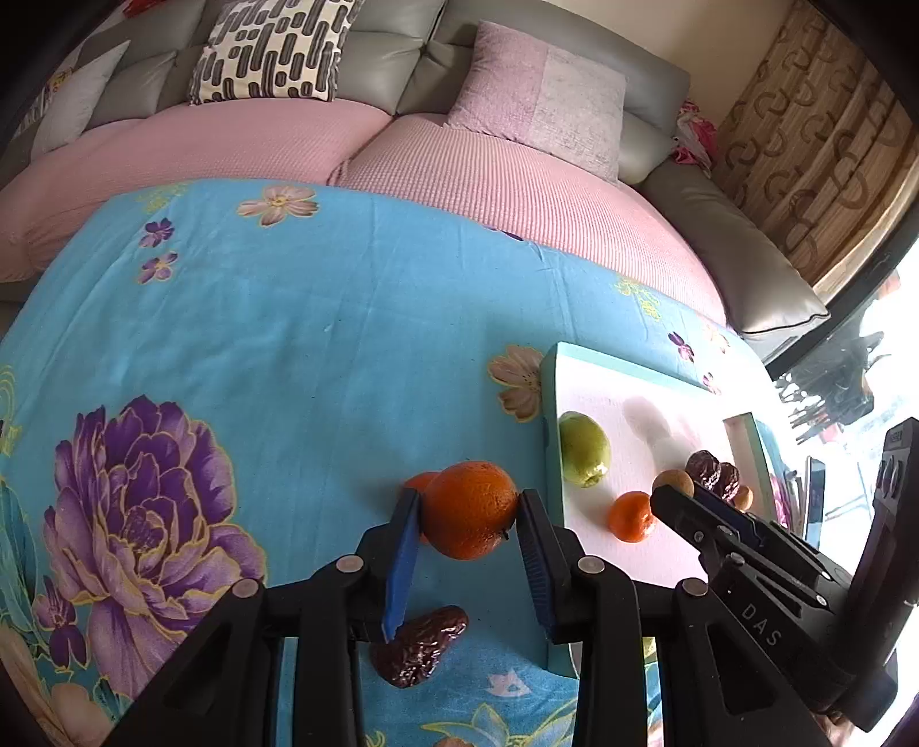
Question: To centre the blue flowered cloth at x=228, y=374 by trimming the frame, which side should I trim, left or right?
Answer: Right.

Question: To move the blue flowered cloth at x=228, y=374 away from the middle of the image, do I slide it right or left?
Answer: Left.

